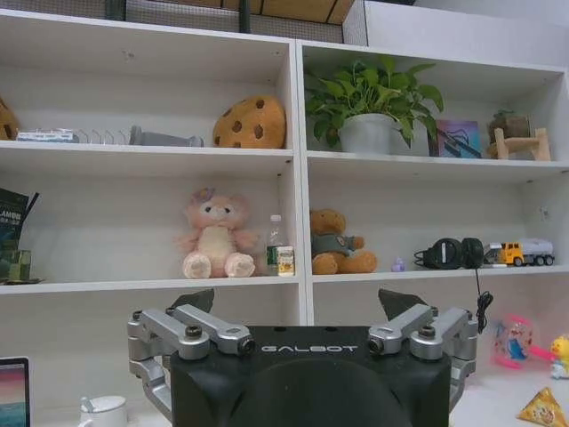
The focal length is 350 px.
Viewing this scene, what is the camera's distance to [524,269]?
1067mm

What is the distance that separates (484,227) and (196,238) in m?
1.078

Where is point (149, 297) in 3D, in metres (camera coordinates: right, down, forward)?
(-0.401, 0.250, 1.062)

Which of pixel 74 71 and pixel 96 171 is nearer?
pixel 96 171

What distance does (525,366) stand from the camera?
1204 millimetres

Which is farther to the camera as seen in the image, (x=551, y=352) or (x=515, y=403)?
(x=551, y=352)

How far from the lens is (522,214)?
4.518 feet

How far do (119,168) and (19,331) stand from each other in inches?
21.38

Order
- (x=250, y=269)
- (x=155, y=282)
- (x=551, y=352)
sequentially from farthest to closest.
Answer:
1. (x=551, y=352)
2. (x=250, y=269)
3. (x=155, y=282)

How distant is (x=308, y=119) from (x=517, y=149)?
2.538 ft

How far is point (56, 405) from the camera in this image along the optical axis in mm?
968

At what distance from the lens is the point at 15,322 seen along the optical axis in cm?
98.3

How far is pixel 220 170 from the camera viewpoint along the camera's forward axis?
1.074 metres

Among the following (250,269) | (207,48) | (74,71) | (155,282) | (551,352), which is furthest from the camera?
(551,352)

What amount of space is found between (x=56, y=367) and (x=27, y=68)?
925 mm

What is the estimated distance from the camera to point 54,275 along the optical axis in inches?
40.21

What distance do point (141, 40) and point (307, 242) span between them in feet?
2.427

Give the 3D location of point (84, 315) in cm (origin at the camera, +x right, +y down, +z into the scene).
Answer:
(-58.1, 29.4, 102.0)

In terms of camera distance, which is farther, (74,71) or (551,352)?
(551,352)

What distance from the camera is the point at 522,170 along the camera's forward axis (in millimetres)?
1174

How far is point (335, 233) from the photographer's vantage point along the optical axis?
1.109m

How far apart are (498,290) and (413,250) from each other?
372 mm

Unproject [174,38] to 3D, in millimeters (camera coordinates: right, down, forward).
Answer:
(-301, -505, 982)
